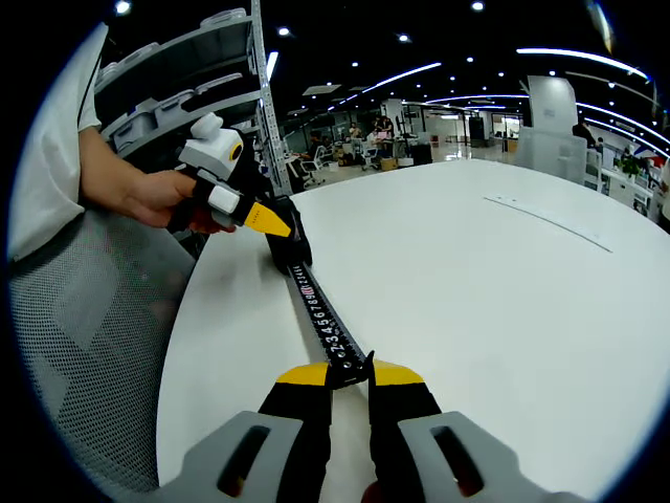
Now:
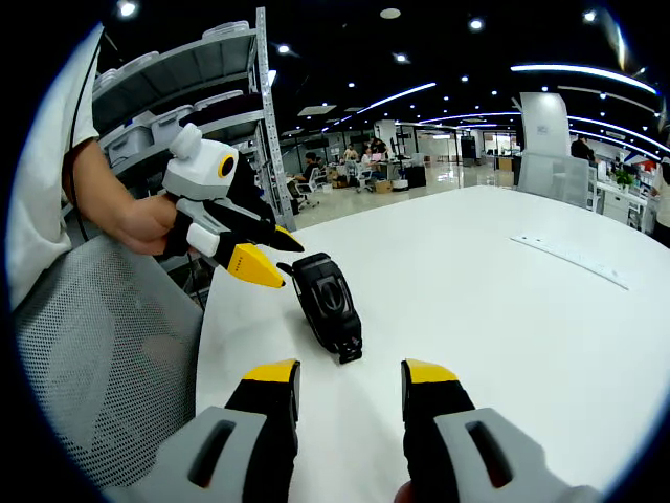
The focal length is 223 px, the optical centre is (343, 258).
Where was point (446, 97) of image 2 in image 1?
[452, 78]
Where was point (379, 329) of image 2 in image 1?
[334, 262]
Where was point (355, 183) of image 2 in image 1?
[361, 161]
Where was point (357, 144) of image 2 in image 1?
[362, 122]
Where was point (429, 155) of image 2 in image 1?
[437, 135]
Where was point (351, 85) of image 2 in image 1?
[354, 64]
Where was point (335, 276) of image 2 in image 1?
[291, 210]
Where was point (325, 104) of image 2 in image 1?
[329, 83]
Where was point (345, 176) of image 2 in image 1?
[351, 154]
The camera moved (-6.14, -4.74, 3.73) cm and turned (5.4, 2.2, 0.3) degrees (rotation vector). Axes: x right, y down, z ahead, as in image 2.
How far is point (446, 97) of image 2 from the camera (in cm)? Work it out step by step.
Same point in image 1: (452, 78)
Lens distortion: too large to triangulate
Depth by eye: about 427.6 cm
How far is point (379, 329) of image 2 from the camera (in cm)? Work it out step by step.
Same point in image 1: (334, 262)
Lens distortion: small
Corrected for the turn = (334, 262) rotated by (-5.4, -2.2, -0.3) degrees = (325, 283)
Parallax in x = 325 - 379 = -54 px
Pixels from centre = 325 - 343 = -18 px
Depth = (focal length * move right - pixels from centre * move ahead) / parallax = (223 * (-6.14) - (-18) * 3.73) / (-54) = (-1369.22 - (-67.14)) / (-54) = -1302.08 / (-54) = 24.1 cm
